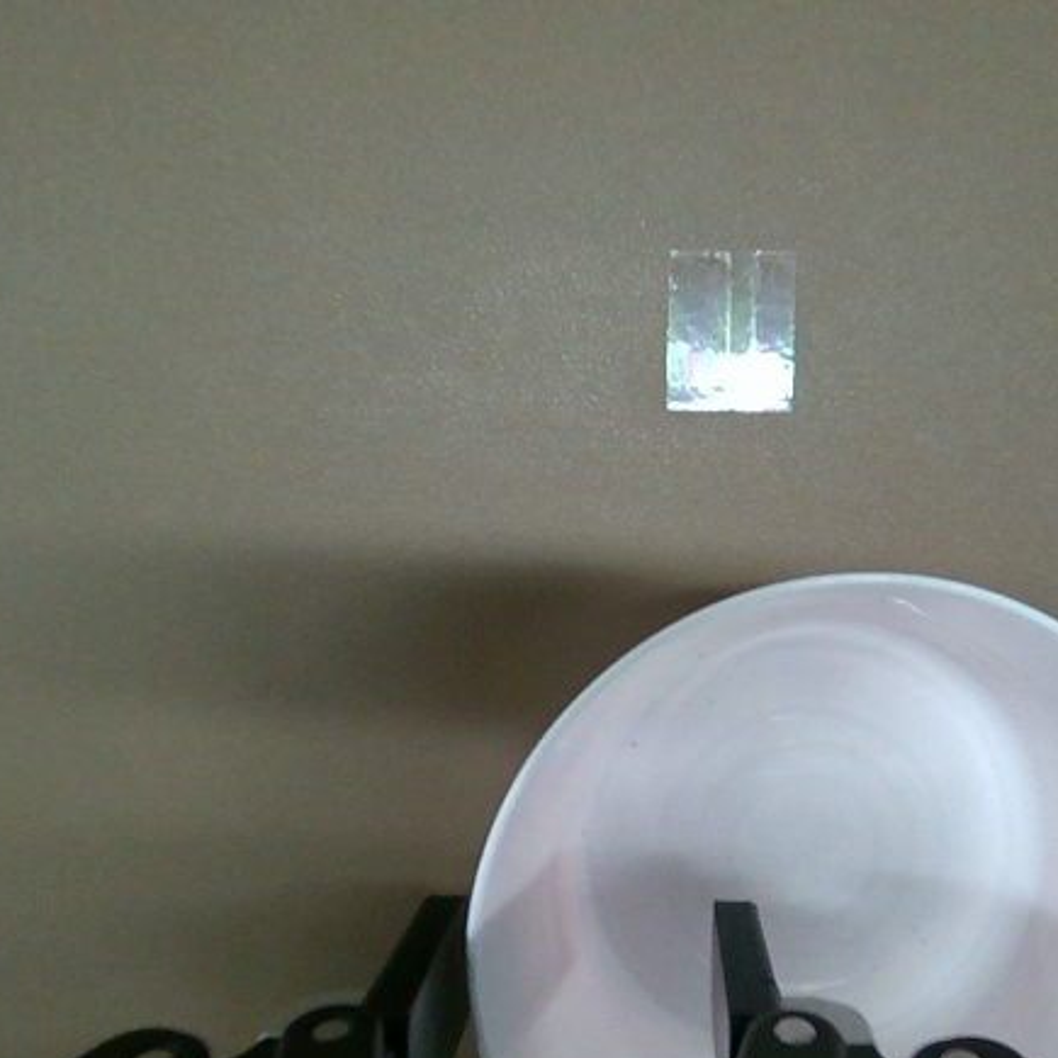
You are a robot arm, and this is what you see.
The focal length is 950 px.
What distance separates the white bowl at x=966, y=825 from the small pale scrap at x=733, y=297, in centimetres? 10.9cm.
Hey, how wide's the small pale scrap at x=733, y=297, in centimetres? 2.4cm.
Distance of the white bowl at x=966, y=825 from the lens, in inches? 7.0in.
